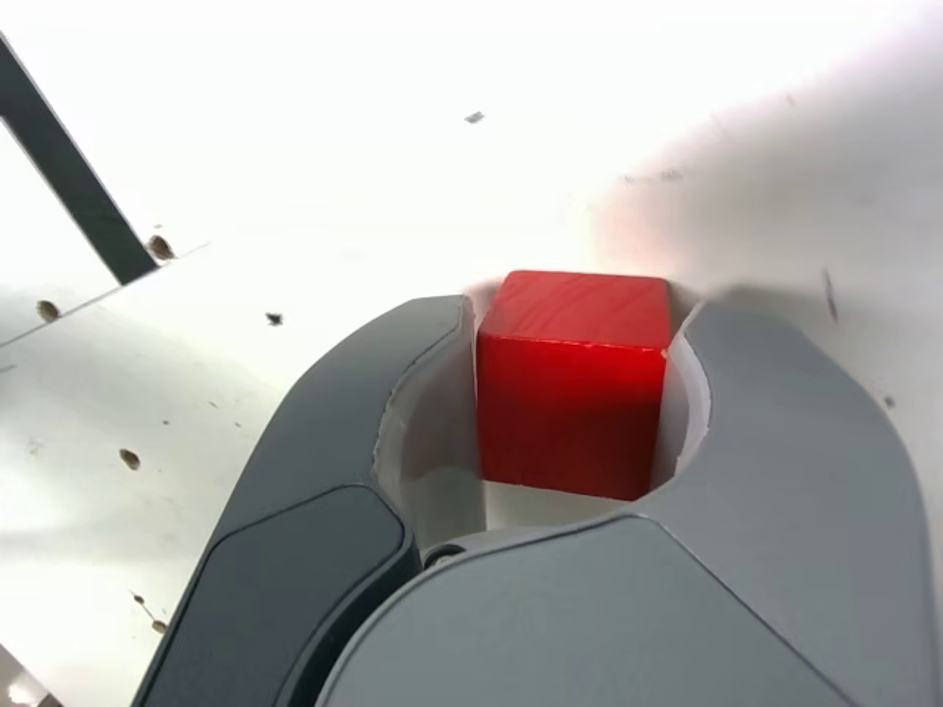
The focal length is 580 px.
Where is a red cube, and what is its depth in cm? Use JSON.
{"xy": [573, 377], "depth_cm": 12.0}
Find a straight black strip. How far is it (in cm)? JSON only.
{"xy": [67, 177], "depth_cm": 17.9}
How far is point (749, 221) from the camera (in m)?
0.13
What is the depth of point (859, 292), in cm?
13.3
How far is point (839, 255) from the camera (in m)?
0.13
